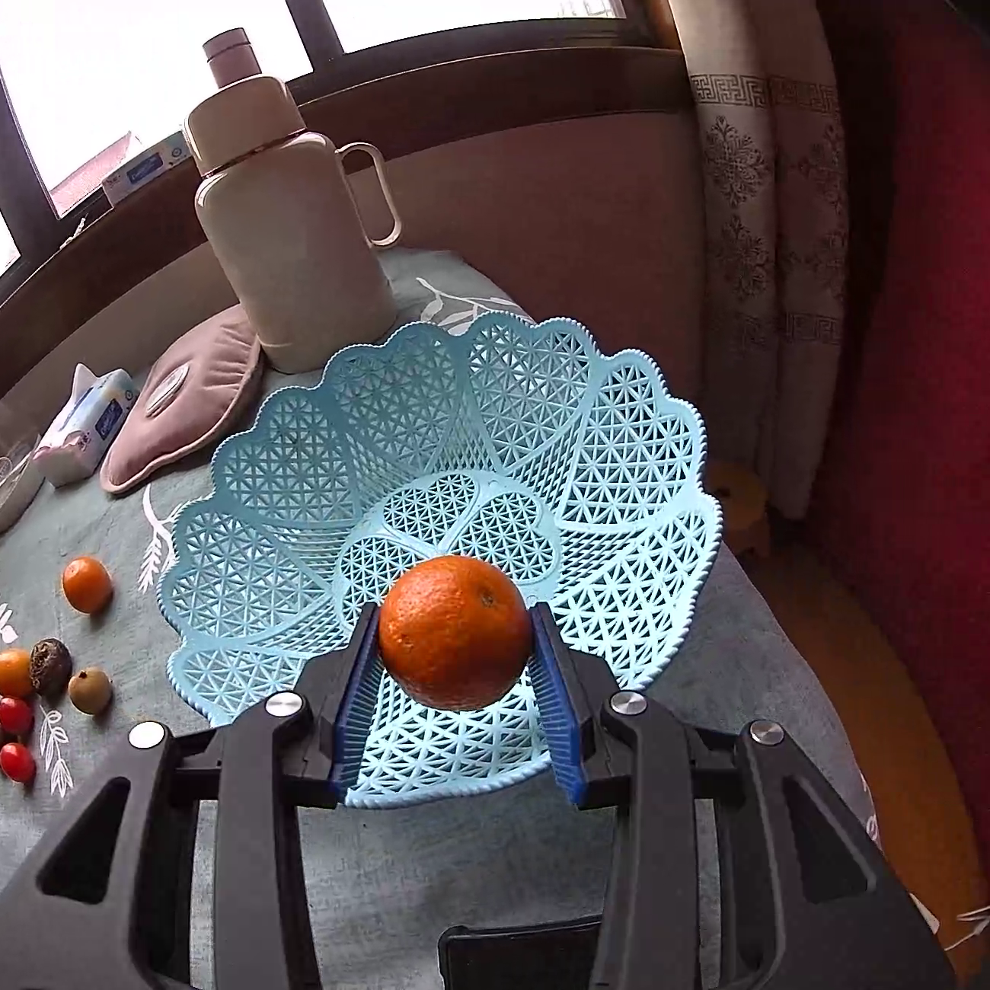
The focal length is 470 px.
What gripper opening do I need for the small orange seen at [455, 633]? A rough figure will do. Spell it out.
Four centimetres
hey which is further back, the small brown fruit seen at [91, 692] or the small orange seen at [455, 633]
The small brown fruit
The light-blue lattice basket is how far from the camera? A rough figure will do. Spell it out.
Twenty-three centimetres
